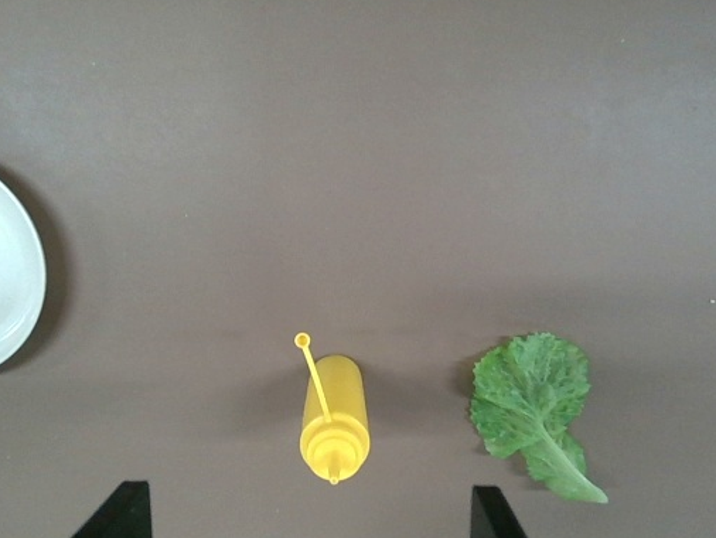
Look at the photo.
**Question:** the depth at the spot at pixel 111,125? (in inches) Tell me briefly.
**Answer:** About 18.1 inches.

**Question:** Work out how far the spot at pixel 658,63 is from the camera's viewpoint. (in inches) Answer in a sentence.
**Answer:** The spot at pixel 658,63 sits about 18.6 inches away.

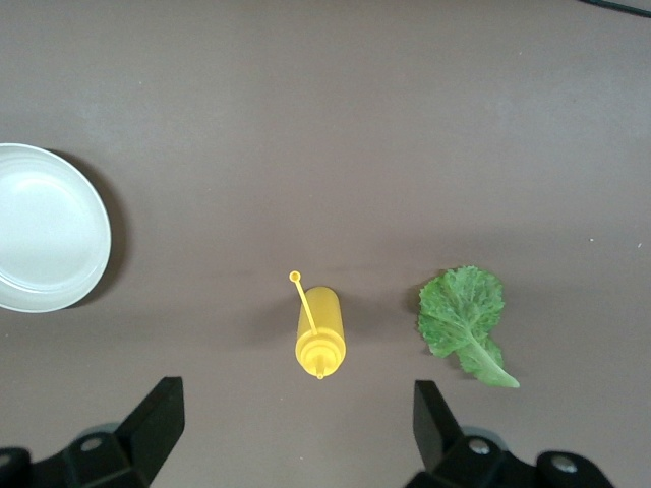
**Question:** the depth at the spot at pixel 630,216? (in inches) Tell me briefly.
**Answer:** About 19.4 inches.

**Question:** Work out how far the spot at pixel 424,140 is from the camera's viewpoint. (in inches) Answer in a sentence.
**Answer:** The spot at pixel 424,140 sits about 18.5 inches away.

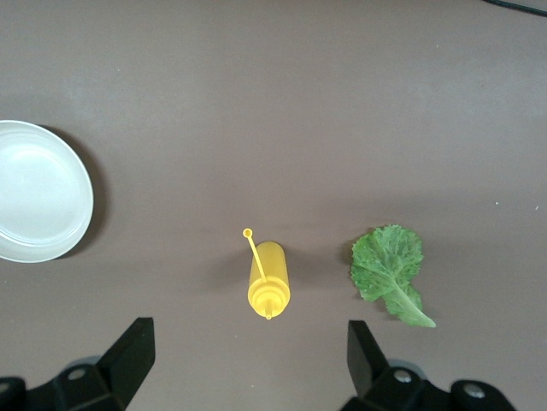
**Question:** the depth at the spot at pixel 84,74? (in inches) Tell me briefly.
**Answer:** About 17.6 inches.

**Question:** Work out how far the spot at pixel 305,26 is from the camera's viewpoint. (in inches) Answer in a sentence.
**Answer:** The spot at pixel 305,26 sits about 17.5 inches away.

